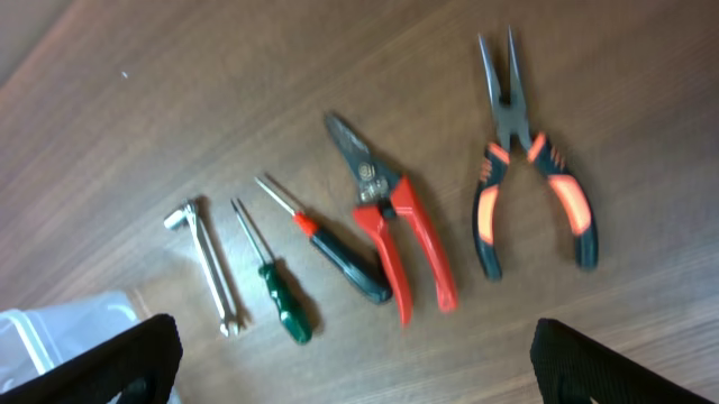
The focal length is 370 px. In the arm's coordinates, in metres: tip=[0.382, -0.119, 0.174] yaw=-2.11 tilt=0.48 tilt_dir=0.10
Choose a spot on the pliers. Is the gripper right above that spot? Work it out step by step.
Pliers: at (388, 198)
Spot straight below the gripper: (428, 238)
Gap right in the image: about -0.030 m
Gap up in the image: about 0.027 m
Image right, in the arm's axes = (cos(yaw), sin(yaw)) = (cos(-2.11), sin(-2.11)) = (-0.513, -0.858)
Image up, in the arm's axes = (-sin(yaw), cos(yaw)) = (0.858, -0.513)
Move = gap right * image right + gap up * image up = -0.030 * (-0.513, -0.858) + 0.027 * (0.858, -0.513) = (0.039, 0.012) m
Goal = tip + move = (0.382, -0.119) + (0.039, 0.012) = (0.421, -0.107) m
Length of the move = sqrt(0.039^2 + 0.012^2) = 0.041 m
Lined up (within 0.02 m)? 0.041 >= 0.02, so no
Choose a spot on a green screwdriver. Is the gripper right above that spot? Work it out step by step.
Green screwdriver: at (293, 318)
Spot straight below the gripper: (428, 238)
Gap right in the image: about -0.107 m
Gap up in the image: about -0.071 m
Image right, in the arm's axes = (cos(yaw), sin(yaw)) = (cos(-2.11), sin(-2.11)) = (-0.513, -0.858)
Image up, in the arm's axes = (-sin(yaw), cos(yaw)) = (0.858, -0.513)
Move = gap right * image right + gap up * image up = -0.107 * (-0.513, -0.858) + (-0.071) * (0.858, -0.513) = (-0.006, 0.128) m
Goal = tip + move = (0.382, -0.119) + (-0.006, 0.128) = (0.376, 0.009) m
Length of the move = sqrt((-0.006)^2 + 0.128^2) = 0.128 m
Lined up (within 0.02 m)? 0.128 >= 0.02, so no
